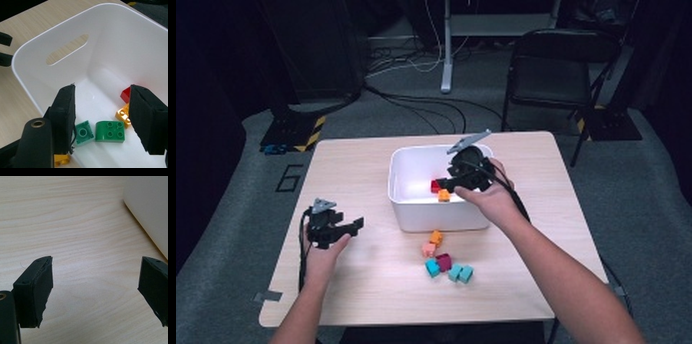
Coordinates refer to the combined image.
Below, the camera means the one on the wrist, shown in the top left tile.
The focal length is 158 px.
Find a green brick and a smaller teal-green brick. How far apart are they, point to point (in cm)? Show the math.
Green brick: pixel (110, 131), depth ≈ 25.6 cm
Smaller teal-green brick: pixel (84, 133), depth ≈ 26.0 cm
Gap in the image plane ≈ 4.3 cm
Depth gap = 26.0 - 25.6 = 0.4 cm
Straight-line distance = √(gap in the image plane² + depth gap²) = √(4.3² + 0.4²) = 4.3 cm
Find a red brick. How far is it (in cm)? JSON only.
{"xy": [125, 95], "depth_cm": 29.1}
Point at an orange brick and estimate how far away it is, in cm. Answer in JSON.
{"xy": [122, 114], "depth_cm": 27.2}
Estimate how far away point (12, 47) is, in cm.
39.2
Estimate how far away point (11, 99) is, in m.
0.318
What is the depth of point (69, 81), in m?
0.308
